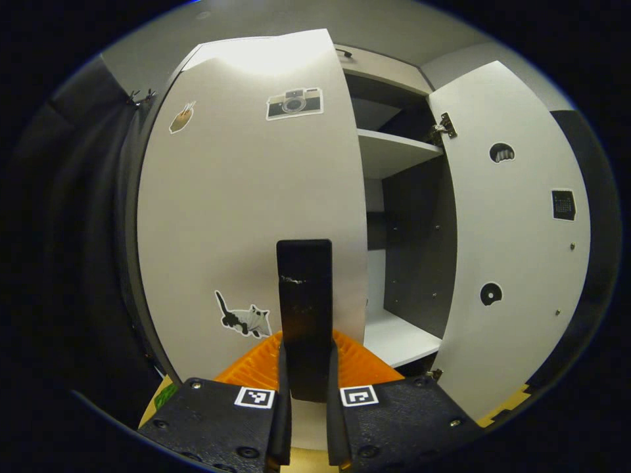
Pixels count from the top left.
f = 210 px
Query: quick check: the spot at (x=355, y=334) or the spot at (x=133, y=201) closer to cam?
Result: spot at (x=355, y=334)
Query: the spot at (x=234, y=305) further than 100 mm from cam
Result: Yes
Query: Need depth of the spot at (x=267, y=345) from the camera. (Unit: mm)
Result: 111
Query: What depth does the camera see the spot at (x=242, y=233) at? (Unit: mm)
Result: 155
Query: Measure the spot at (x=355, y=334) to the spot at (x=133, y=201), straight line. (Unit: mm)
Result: 272
